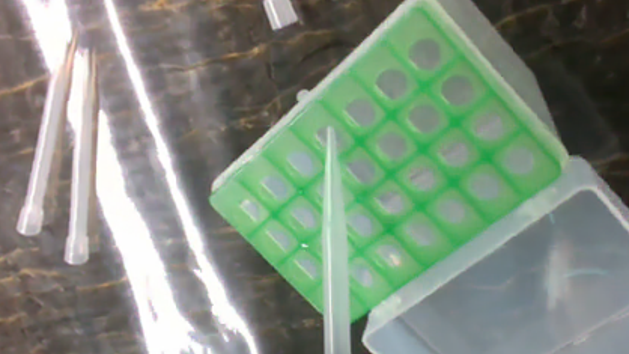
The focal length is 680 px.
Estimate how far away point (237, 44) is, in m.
0.396
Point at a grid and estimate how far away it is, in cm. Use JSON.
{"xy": [450, 155], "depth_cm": 25.9}
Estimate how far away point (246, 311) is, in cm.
47.3
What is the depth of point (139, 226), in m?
0.462
